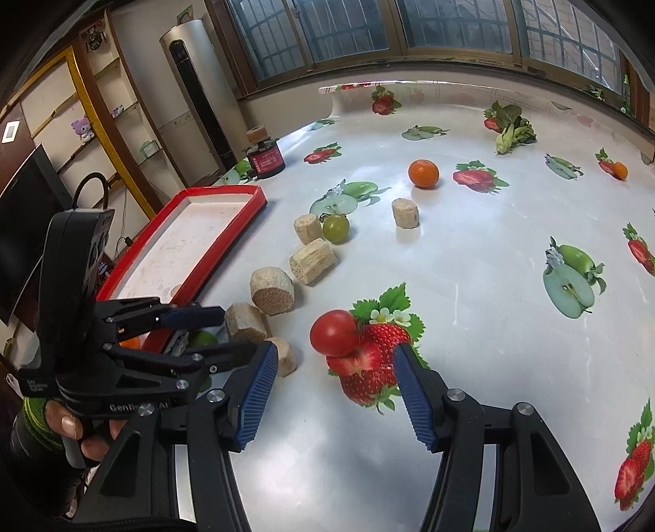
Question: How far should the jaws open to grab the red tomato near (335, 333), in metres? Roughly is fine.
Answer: Around 0.03 m.

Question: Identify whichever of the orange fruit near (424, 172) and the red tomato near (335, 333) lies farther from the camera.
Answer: The orange fruit.

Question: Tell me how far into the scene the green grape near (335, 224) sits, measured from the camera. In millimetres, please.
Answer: Around 236 mm.

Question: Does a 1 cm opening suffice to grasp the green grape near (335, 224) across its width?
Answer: No.

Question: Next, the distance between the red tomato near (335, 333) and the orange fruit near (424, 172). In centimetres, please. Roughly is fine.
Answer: Around 21 cm.

